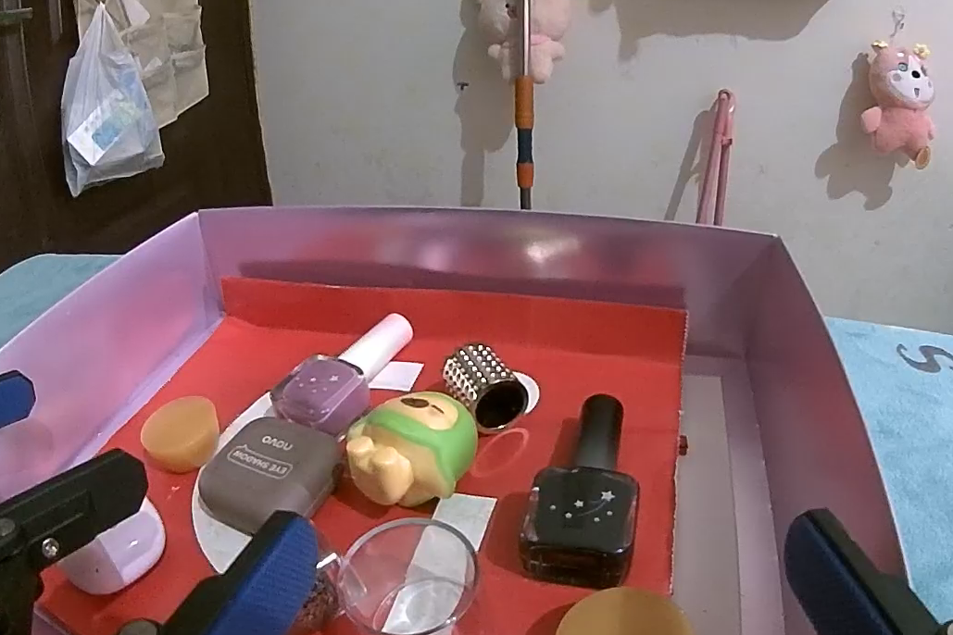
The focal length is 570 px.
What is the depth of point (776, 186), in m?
1.09
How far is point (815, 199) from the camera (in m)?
1.09
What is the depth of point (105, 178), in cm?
69.1
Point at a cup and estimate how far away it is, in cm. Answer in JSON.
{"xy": [410, 577], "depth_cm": 16.7}
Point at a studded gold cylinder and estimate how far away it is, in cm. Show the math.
Position in the image: (478, 376)
Endpoints: (453, 351), (514, 420)
Size in pixels = √((514 - 453)² + (420 - 351)²) = 92 px
Real size ≈ 3.8 cm
Depth = focal length × real size / size in pixels = 570 × 3.8 / 92 = 23.5 cm
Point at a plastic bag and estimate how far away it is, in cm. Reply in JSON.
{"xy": [112, 138], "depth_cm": 65.3}
